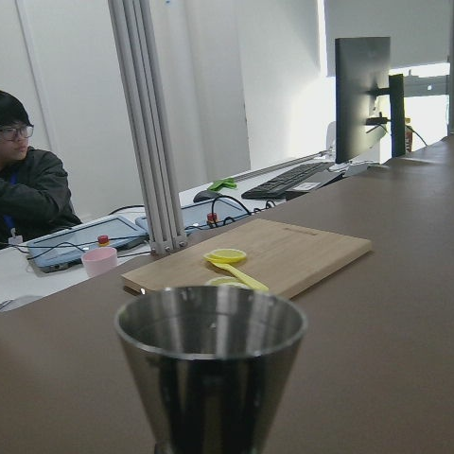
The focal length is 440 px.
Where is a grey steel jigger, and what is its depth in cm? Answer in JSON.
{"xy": [238, 361], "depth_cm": 19.0}
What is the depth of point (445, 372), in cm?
41.8
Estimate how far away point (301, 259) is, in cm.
66.8
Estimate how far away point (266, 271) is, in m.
0.641
